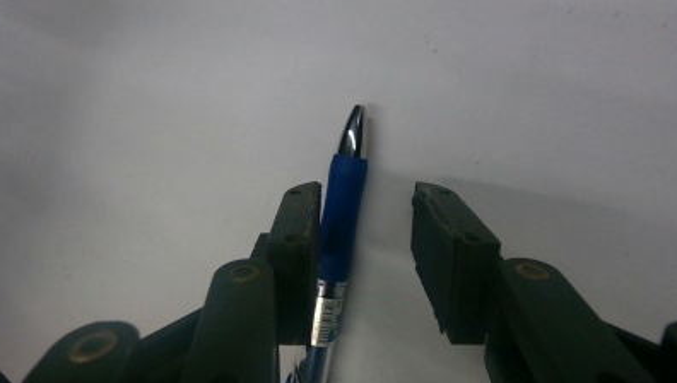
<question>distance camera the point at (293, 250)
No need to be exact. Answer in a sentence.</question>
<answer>The camera is 3in from the point at (293, 250).</answer>
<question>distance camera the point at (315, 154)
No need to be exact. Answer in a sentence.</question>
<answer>The camera is 5in from the point at (315, 154).</answer>
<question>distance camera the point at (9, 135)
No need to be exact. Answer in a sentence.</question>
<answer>The camera is 8in from the point at (9, 135).</answer>
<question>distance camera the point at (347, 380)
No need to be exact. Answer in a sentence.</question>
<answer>The camera is 4in from the point at (347, 380).</answer>
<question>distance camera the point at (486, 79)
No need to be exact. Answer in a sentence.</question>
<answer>The camera is 4in from the point at (486, 79).</answer>
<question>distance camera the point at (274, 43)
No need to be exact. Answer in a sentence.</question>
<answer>The camera is 5in from the point at (274, 43).</answer>
